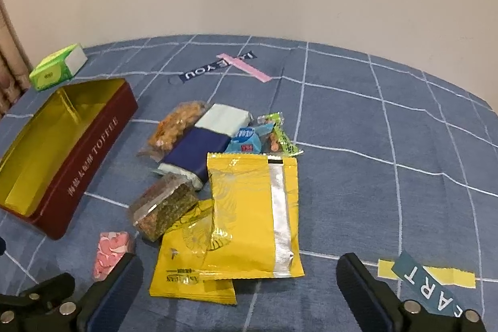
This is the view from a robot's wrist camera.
In reality, the yellow bags is 62 millimetres wide.
The yellow bags appears at a camera distance of 169 millimetres.
